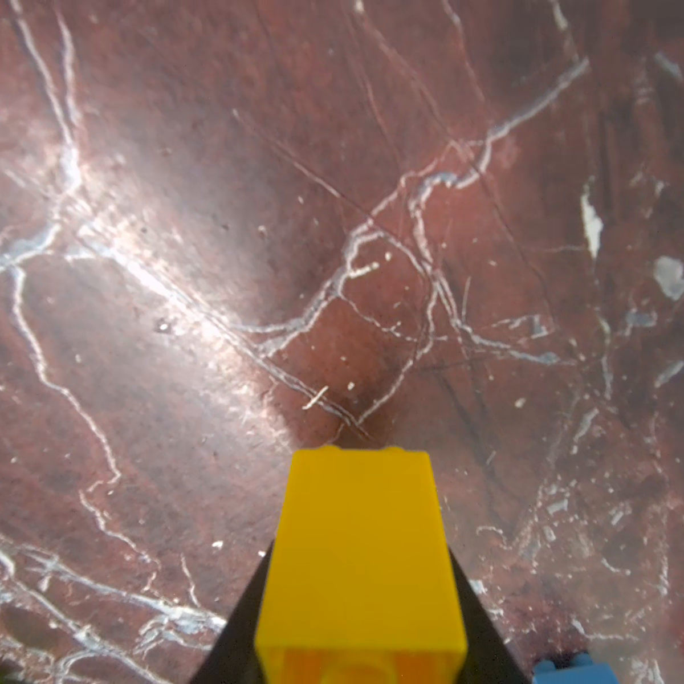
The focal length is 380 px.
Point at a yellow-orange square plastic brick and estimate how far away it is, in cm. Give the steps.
Location: (359, 616)
Edge pixels: (270, 565), (451, 565)
Apparent size = 451 − 270 = 181 px
True size ≈ 3.3 cm
Depth = focal length × true size ÷ apparent size = 380 × 3.3 ÷ 181 = 6.9 cm
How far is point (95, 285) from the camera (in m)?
0.089
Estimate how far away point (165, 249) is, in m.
0.087
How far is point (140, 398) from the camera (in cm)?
10.2
